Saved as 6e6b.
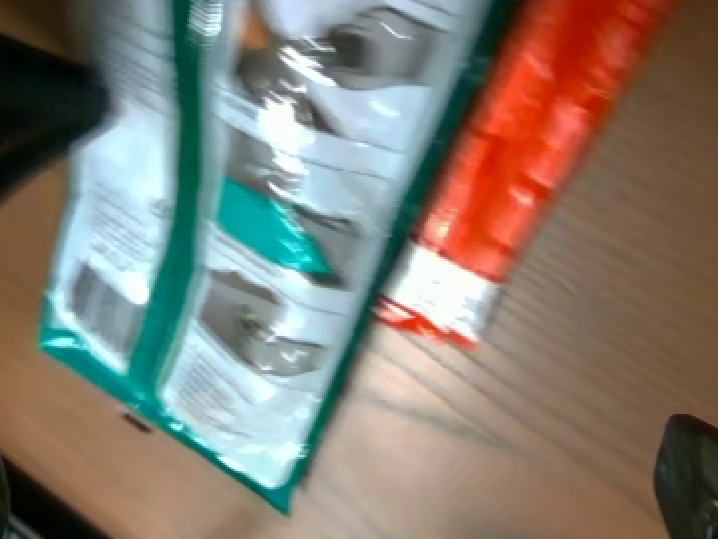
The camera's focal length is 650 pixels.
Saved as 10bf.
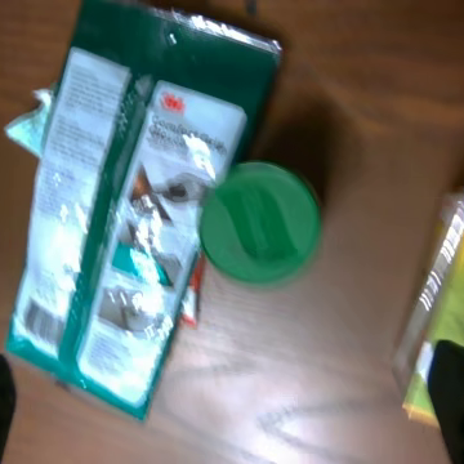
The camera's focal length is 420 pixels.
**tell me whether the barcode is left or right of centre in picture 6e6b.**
left

